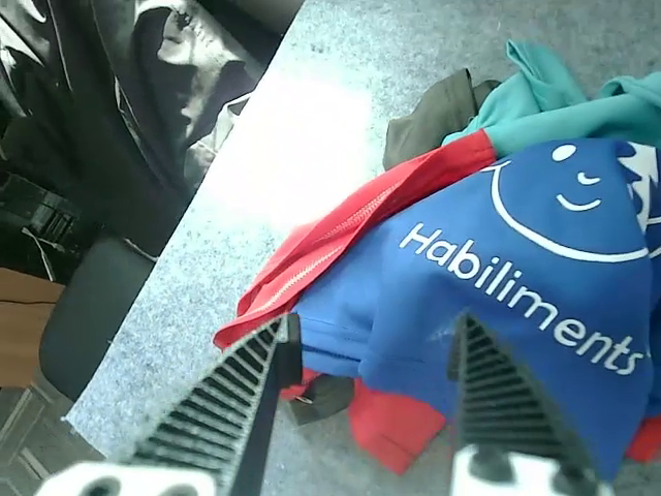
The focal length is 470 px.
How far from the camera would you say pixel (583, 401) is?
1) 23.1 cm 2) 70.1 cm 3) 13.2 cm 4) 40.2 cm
1
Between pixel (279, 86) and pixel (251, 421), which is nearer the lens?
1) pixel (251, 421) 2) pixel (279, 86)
1
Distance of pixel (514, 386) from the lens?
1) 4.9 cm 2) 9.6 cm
2
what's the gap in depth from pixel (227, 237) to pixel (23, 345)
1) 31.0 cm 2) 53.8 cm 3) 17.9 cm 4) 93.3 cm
4
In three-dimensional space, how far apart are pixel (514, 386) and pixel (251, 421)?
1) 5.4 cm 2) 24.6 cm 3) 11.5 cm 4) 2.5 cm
1
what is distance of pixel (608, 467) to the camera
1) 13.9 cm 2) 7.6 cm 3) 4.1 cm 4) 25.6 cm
4
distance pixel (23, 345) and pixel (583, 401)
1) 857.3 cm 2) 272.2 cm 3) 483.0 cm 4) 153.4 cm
4
